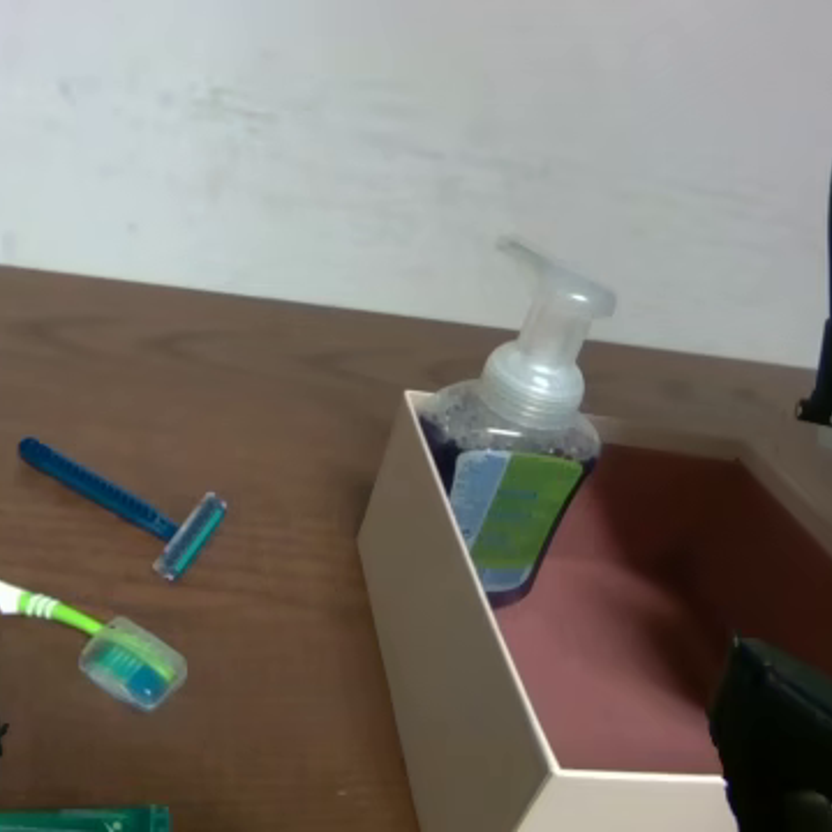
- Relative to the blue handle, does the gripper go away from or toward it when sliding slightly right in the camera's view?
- Away from.
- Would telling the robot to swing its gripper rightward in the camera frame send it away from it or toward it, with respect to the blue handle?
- Away from it.
